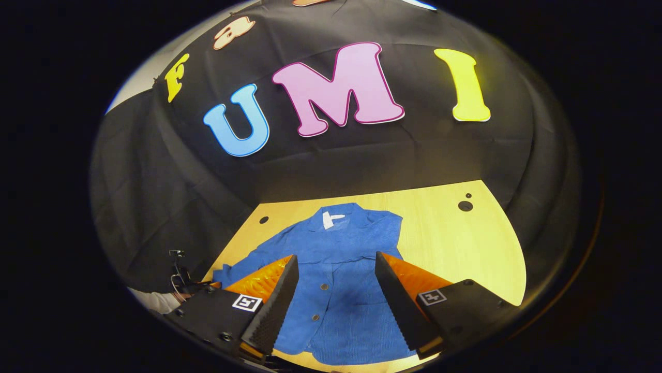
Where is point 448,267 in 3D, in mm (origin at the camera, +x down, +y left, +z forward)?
(224, -301, 307)

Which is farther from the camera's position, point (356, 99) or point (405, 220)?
point (405, 220)

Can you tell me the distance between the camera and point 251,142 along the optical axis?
1.987 ft

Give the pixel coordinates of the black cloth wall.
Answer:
(155, 171)

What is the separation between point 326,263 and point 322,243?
90 mm

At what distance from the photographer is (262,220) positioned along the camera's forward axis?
2.507ft

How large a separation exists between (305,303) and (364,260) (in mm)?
209

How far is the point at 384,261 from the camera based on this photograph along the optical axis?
0.12 m

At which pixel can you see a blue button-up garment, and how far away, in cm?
[336, 290], 34.7 cm

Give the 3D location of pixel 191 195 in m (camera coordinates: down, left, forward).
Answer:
(0.028, 0.745, 0.647)

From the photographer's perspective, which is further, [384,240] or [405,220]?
[405,220]

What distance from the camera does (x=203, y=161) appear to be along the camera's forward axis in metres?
0.72

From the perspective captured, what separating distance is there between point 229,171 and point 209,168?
0.17 meters

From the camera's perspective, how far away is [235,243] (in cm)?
65.7

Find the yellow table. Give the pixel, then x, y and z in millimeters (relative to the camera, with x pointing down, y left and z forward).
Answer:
(454, 249), at (187, -343, 342)

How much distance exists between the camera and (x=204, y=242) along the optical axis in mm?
752

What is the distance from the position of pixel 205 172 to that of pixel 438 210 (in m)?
1.15

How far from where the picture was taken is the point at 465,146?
1.428ft

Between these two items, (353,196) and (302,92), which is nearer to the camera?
(302,92)

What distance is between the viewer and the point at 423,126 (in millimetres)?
433
